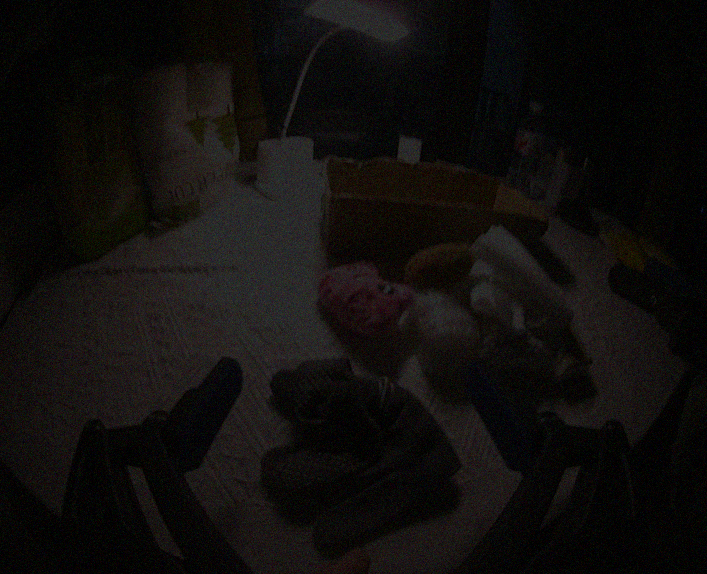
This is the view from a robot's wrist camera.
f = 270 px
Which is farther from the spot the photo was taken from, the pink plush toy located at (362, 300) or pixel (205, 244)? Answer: pixel (205, 244)
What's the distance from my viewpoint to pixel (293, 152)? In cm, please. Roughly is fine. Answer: approx. 36 cm
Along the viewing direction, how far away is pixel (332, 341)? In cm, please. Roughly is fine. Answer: approx. 19 cm
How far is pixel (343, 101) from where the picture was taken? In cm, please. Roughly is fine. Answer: approx. 49 cm
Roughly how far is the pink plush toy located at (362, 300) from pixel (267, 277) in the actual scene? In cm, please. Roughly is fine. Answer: approx. 10 cm
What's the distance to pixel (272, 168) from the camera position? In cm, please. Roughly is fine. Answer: approx. 36 cm
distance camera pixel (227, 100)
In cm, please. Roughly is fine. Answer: approx. 27 cm
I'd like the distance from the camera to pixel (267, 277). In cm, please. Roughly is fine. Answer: approx. 24 cm
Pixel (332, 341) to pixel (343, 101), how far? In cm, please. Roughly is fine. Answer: approx. 53 cm
